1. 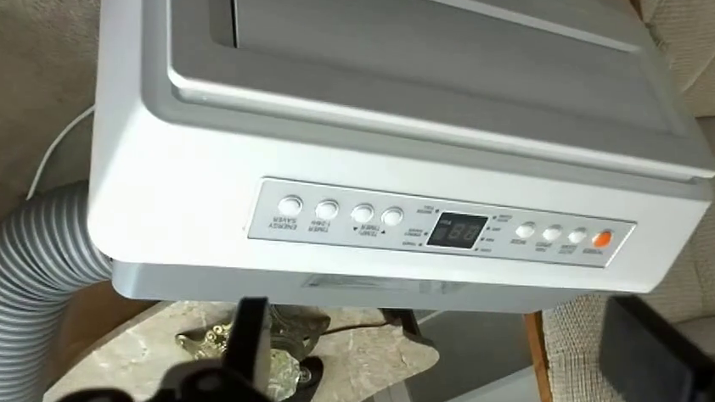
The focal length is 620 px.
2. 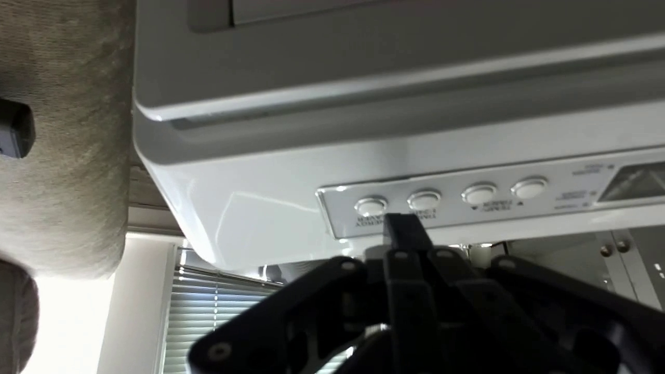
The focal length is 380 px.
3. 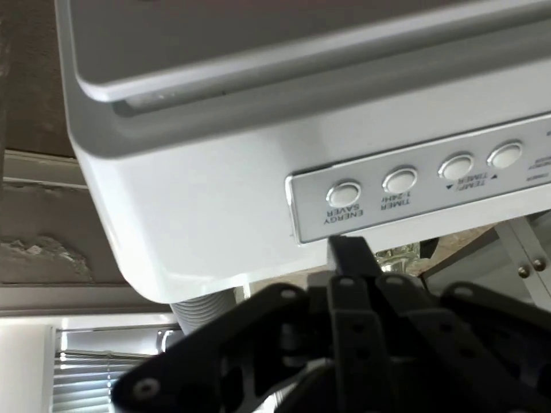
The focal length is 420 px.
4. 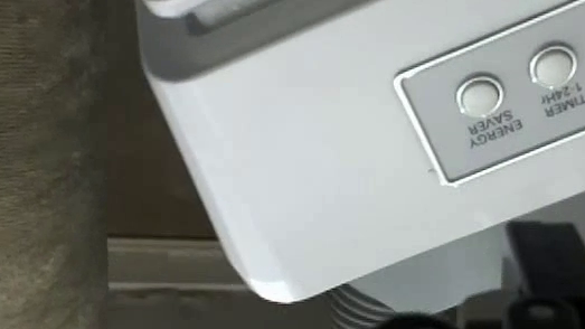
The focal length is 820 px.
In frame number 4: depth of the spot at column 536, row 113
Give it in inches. 10.4 inches
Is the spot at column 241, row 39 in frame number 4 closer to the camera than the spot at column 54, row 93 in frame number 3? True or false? true
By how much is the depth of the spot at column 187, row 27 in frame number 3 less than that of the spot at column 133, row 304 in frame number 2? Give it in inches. 34.7 inches
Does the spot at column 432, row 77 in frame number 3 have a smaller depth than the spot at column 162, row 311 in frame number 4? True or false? true
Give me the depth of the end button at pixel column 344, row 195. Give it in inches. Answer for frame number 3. 7.2 inches
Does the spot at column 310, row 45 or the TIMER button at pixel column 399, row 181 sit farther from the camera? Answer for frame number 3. the TIMER button at pixel column 399, row 181
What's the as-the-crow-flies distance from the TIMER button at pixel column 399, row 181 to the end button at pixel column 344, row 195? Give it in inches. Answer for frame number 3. 1.0 inches
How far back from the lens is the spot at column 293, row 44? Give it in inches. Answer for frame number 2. 5.7 inches
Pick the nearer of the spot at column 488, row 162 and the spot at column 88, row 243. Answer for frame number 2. the spot at column 488, row 162
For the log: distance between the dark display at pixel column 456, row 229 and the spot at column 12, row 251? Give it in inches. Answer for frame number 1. 22.1 inches
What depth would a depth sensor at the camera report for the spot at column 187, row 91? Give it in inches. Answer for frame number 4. 10.5 inches
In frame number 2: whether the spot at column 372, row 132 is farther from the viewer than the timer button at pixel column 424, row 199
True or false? false
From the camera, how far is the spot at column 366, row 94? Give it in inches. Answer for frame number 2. 5.9 inches
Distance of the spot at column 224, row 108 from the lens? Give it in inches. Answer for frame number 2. 5.8 inches
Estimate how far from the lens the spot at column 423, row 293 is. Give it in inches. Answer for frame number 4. 14.3 inches
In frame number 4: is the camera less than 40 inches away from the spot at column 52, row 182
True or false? true
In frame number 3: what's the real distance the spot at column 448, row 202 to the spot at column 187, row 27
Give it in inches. 5.5 inches
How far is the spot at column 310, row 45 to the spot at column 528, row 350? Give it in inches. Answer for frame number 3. 4.3 inches
